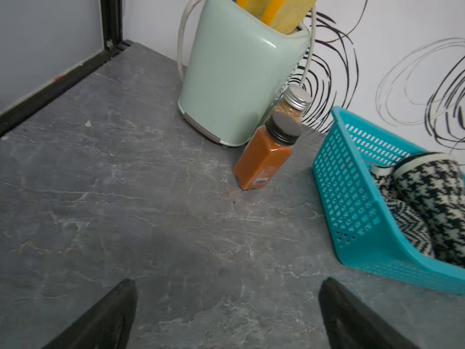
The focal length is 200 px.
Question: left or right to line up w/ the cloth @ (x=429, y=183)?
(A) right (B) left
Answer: (A) right

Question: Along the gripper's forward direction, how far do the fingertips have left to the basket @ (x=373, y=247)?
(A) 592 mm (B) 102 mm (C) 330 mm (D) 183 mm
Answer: (B) 102 mm

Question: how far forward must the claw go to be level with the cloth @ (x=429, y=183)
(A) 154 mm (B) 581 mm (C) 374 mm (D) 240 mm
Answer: (D) 240 mm

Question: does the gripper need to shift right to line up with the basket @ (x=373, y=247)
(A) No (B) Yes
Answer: (B) Yes

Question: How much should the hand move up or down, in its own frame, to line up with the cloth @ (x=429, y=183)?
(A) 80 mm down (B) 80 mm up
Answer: (A) 80 mm down

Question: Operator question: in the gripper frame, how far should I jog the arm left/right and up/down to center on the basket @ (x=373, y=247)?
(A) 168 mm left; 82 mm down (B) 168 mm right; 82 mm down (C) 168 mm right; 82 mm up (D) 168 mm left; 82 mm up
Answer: (B) 168 mm right; 82 mm down

